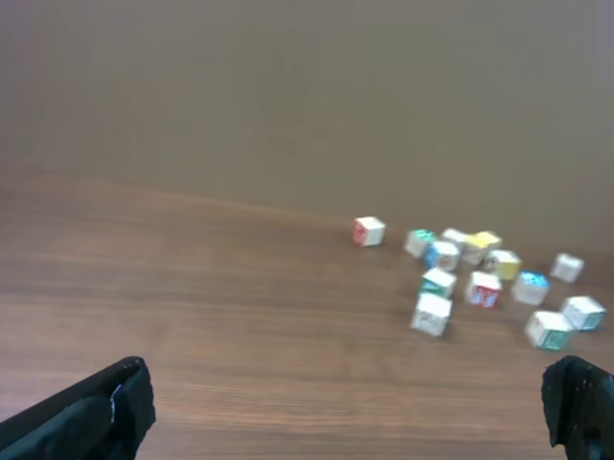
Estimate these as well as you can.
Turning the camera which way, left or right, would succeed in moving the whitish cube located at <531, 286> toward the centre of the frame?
right

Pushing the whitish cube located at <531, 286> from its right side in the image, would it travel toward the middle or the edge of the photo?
the middle

